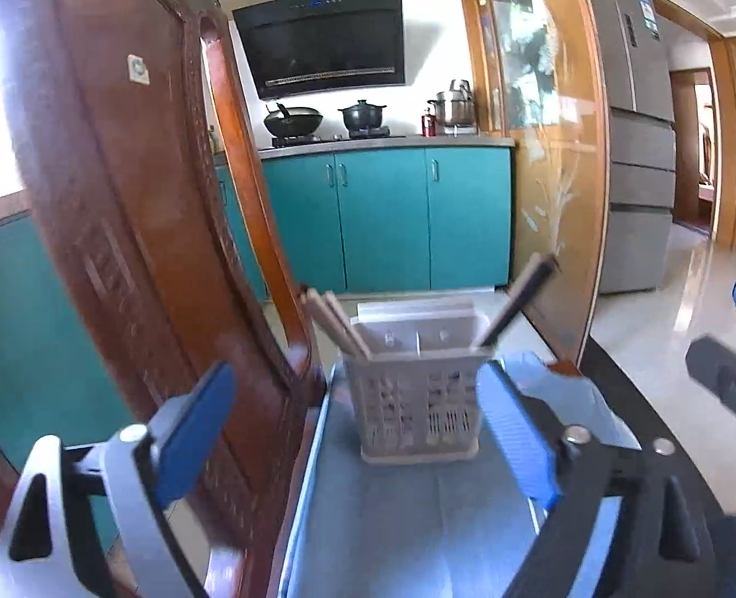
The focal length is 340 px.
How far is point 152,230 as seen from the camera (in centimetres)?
17.1

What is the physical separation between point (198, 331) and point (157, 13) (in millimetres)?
261

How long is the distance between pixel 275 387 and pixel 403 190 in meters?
1.319

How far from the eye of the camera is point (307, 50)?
4.710ft

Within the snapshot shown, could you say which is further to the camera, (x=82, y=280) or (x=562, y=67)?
(x=562, y=67)

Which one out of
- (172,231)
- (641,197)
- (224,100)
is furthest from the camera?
(641,197)

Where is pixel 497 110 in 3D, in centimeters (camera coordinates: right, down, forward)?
(69.8, -97.5, 150.0)

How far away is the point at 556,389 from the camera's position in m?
0.370

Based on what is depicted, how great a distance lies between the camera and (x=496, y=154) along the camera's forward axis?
1380mm

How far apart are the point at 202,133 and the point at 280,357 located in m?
0.218

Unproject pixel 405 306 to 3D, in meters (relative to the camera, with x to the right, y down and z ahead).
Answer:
(0.039, 0.007, 0.346)

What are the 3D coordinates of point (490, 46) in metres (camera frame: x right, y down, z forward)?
(0.677, -1.332, 1.366)

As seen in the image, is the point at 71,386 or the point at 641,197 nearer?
the point at 71,386

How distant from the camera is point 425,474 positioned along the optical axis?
321 millimetres

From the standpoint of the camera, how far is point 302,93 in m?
1.665

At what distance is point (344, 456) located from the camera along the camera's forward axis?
1.130ft

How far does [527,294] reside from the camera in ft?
0.743

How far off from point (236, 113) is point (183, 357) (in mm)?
262

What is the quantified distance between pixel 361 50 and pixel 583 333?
1684mm

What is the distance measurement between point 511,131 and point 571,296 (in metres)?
0.867

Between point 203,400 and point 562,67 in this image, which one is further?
point 562,67

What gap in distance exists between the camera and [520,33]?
100.2 centimetres

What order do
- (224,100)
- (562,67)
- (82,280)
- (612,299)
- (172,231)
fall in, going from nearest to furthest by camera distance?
(82,280), (172,231), (224,100), (562,67), (612,299)
